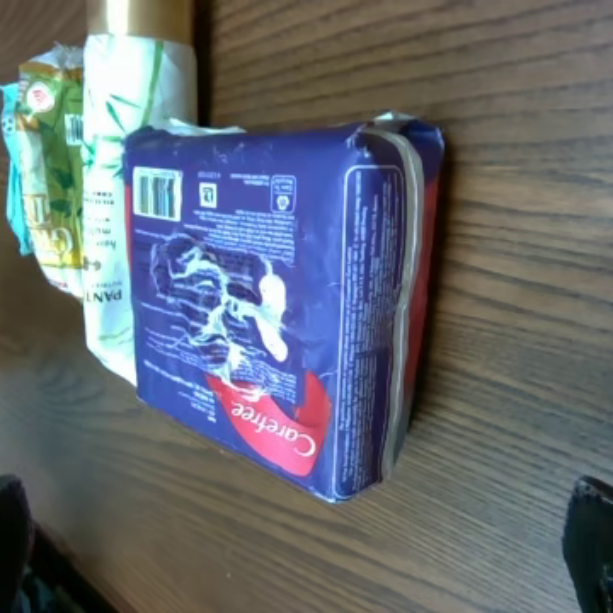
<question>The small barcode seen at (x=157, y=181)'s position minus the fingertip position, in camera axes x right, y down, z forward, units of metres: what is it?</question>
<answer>(-0.052, -0.082, 0.116)</answer>
